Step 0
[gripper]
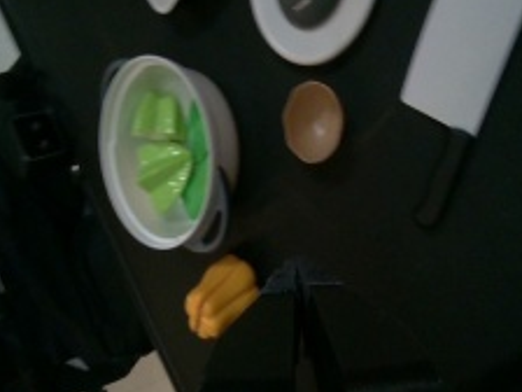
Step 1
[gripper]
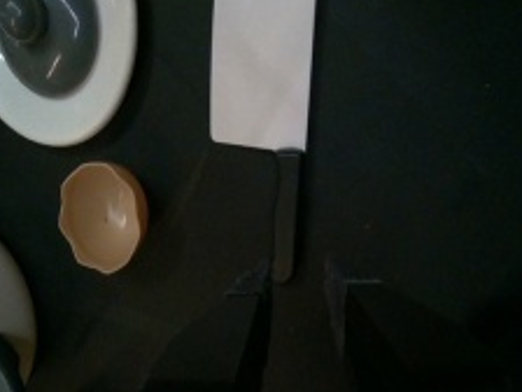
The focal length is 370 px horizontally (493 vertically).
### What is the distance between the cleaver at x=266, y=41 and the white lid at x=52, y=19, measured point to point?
10.9 cm

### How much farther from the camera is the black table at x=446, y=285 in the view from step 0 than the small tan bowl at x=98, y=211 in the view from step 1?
7.1 cm

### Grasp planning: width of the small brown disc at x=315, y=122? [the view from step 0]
4.6 cm

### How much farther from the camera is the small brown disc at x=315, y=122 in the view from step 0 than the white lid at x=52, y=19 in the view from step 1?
9.6 cm

